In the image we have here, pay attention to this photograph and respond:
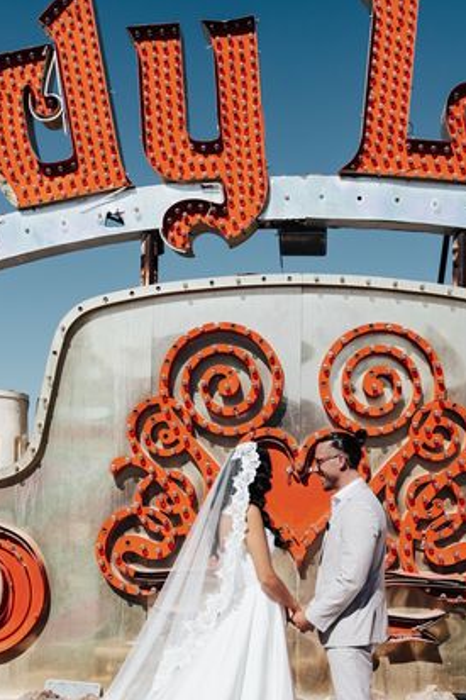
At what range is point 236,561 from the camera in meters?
4.72

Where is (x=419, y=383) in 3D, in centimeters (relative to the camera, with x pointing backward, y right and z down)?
(-782, 164, 30)

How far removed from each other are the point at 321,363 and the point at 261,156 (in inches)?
85.2

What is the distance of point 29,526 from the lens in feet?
25.9

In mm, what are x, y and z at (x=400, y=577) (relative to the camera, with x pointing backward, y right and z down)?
(-7293, 1397, 1891)

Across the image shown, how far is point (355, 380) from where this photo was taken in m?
7.89

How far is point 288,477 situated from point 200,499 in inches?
31.3

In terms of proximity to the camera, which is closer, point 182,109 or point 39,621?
point 39,621

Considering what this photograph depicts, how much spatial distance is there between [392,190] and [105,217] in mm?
2751

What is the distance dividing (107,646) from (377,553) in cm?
368

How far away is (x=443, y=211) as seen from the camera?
857 cm

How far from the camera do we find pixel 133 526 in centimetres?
777

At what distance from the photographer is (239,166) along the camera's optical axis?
879cm

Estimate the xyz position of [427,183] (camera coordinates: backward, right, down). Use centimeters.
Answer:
(-868, 187, -158)

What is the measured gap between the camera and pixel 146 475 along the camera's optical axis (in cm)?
783

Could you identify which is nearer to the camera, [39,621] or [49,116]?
[39,621]

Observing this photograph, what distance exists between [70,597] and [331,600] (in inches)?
145

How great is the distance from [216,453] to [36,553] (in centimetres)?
179

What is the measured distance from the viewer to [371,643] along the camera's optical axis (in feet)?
15.6

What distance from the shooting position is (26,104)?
9.23 m
